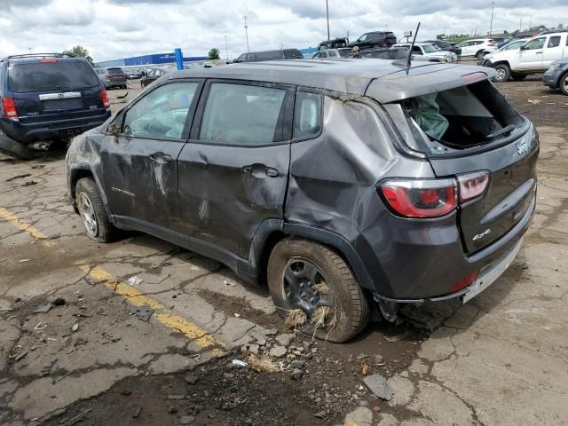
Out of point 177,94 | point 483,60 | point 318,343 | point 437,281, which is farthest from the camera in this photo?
point 483,60

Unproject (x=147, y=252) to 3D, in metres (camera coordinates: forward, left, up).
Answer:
(4.69, 1.35, -0.39)

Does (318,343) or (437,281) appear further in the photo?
(318,343)

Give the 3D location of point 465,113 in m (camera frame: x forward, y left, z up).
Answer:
(3.51, -1.34, 0.74)

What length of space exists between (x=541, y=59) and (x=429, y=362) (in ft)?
63.1

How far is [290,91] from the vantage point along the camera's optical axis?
9.79ft

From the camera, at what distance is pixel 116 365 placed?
2.99m

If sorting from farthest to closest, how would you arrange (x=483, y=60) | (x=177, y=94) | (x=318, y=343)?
(x=483, y=60)
(x=177, y=94)
(x=318, y=343)

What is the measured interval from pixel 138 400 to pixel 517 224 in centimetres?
257

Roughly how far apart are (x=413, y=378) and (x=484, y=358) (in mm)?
494

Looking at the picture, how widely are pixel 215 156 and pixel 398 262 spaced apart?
1.47 meters

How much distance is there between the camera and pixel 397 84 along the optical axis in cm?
268

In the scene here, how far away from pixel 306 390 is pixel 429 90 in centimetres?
185

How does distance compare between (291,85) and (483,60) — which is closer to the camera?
(291,85)

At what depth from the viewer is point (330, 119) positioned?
274cm

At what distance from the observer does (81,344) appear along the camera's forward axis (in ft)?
10.5

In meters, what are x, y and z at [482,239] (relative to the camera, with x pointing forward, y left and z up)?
(2.70, -1.13, -0.15)

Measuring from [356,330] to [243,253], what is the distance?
0.94m

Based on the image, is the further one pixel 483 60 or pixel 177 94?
pixel 483 60

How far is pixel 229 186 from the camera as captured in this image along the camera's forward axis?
10.6 feet

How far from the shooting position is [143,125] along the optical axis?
406 cm

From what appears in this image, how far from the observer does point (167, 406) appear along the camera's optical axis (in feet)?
8.57

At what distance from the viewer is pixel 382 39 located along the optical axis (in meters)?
26.6
